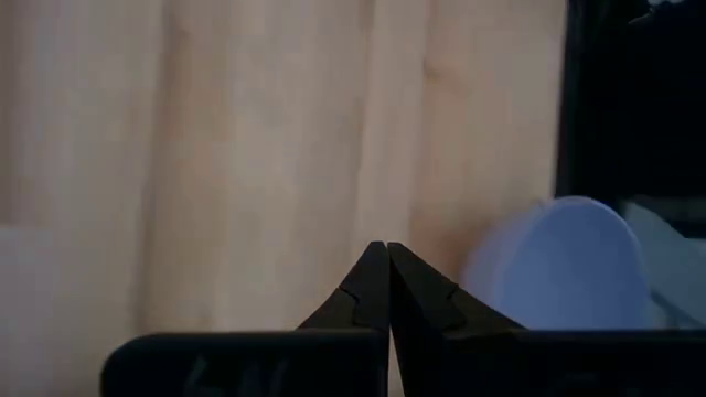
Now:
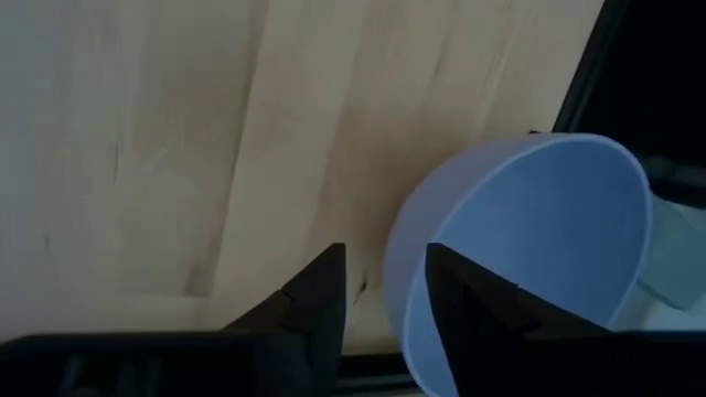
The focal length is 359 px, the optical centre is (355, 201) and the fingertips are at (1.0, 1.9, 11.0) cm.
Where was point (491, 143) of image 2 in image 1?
[511, 215]
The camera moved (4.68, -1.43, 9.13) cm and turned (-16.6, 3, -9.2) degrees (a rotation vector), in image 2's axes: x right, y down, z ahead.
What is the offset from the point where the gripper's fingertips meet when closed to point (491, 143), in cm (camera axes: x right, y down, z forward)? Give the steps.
In image 1: (511, 215)
Lens distortion: small
Without the rotation = (511, 215) rotated by (16.6, -3, 9.2) degrees = (496, 134)
Parallax in y = 134 - 143 = -9 px, too small to triangulate
Depth by eye ≈ 18.8 cm
Right of the camera = (x - centre x) · depth / focal length = (491 - 355) · 18.8 / 359 = 7.1 cm
Down from the camera = (y - centre y) · depth / focal length = (143 - 201) · 18.8 / 359 = -3.0 cm
From the fingertips = (right, down, depth) - fingertips = (7.1, -3.0, 18.8) - (1.0, 1.9, 11.0) = (6.1, -4.9, 7.8) cm
Between the fingers? no
